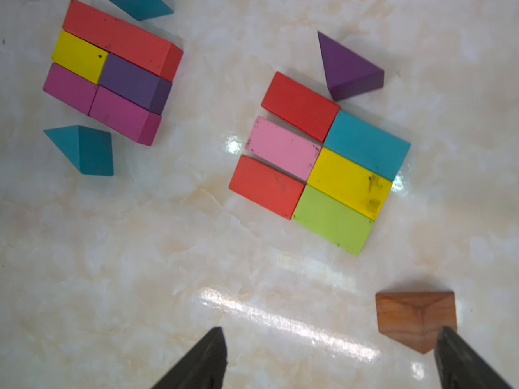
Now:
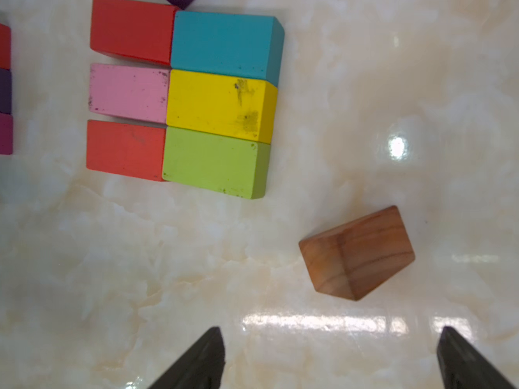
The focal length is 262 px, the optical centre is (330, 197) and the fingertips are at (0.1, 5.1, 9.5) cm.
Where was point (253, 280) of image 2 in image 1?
[332, 309]
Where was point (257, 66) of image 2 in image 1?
[389, 171]
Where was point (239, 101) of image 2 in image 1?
[368, 189]
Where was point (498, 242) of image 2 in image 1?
[515, 338]
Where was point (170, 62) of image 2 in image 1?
[323, 141]
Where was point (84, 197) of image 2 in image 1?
[207, 201]
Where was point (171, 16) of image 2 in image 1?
[334, 112]
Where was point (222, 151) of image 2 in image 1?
[345, 217]
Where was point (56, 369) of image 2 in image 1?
[133, 326]
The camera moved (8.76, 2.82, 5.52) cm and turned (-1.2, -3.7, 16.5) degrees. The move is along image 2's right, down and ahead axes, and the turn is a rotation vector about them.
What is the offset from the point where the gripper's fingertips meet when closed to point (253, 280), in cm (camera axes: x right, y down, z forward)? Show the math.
Match in image 1: (332, 309)
Lens distortion: small
Corrected for the turn = (332, 309) rotated by (1.2, 3.7, -16.5) degrees = (380, 296)
Disparity in x = 380 - 253 = 127 px
Pixels from centre = 380 - 330 = 50 px
Depth = (focal length * move right - pixels from centre * move ahead) / disparity = (262 * 8.76 - 50 * 5.52) / 127 = (2295.12 - 276) / 127 = 2019.12 / 127 = 15.9 cm
Right of the camera ~ -4.7 cm
Down from the camera ~ 4.7 cm
Offset = (right, down, depth) - fingertips = (-4.7, 4.7, 15.9) - (0.1, 5.1, 9.5) = (-4.8, -0.4, 6.4) cm
Between the fingers? no
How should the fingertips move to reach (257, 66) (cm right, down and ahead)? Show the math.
Match in image 1: (389, 171)
Lens distortion: small
Corrected for the turn = (389, 171) rotated by (1.2, 3.7, -16.5) degrees = (396, 147)
Disparity in x = 396 - 257 = 139 px
Pixels from centre = 396 - 330 = 66 px
Depth = (focal length * move right - pixels from centre * move ahead) / disparity = (262 * 8.76 - 66 * 5.52) / 139 = (2295.12 - 364.32) / 139 = 1930.8 / 139 = 13.9 cm
Right of the camera ~ -3.9 cm
Down from the camera ~ -6.5 cm
Offset = (right, down, depth) - fingertips = (-3.9, -6.5, 13.9) - (0.1, 5.1, 9.5) = (-4.0, -11.6, 4.4) cm
Between the fingers? no
